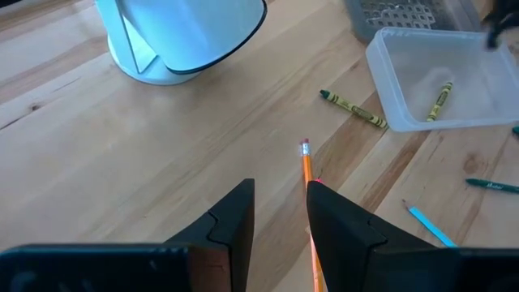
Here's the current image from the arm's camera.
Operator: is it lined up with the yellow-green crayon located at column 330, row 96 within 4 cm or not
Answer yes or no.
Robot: No
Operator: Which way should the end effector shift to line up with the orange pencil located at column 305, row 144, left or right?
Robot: right
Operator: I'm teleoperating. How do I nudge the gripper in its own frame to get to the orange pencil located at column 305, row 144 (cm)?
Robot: 3.7 to the right; 3.7 down; 17.2 forward
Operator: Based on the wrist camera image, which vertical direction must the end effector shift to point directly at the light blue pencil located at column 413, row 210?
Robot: down
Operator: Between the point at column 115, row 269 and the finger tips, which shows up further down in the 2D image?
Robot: The point at column 115, row 269
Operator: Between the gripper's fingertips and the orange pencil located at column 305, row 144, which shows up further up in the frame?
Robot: The orange pencil located at column 305, row 144
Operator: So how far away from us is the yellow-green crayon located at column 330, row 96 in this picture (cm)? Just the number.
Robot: 31.4
